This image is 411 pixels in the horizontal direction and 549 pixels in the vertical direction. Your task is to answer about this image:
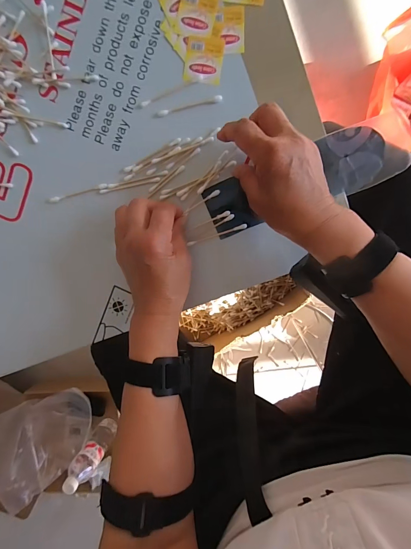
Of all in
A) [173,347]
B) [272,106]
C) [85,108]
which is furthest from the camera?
[85,108]

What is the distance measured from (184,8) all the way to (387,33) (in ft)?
1.749

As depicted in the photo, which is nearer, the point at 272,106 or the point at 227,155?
the point at 272,106

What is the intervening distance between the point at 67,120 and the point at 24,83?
60mm

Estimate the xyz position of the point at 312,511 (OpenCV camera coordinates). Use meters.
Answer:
(0.067, 0.149, 0.186)

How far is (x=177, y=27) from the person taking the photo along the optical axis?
0.310 metres

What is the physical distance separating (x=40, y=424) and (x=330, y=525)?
911 millimetres

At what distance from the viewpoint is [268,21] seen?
0.305 m

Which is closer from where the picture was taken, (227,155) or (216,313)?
(227,155)

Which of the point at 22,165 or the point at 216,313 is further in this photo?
the point at 216,313

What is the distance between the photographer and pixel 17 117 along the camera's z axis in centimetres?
33.5

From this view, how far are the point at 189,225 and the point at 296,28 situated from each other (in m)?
0.697

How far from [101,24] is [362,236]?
34.6 cm

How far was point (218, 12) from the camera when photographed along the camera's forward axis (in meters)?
0.306

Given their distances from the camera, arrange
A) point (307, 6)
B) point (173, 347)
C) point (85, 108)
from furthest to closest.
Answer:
point (307, 6) > point (85, 108) > point (173, 347)

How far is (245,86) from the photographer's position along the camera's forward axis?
316mm

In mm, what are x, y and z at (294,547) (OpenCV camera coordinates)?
(51, 158, 171)

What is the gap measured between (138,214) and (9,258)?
199 millimetres

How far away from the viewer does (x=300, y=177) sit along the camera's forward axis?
24.8 centimetres

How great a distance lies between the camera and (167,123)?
0.326 metres

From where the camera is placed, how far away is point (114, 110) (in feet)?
1.088

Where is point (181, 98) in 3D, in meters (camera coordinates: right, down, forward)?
(-0.026, -0.191, 0.322)

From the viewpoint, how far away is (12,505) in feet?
2.728
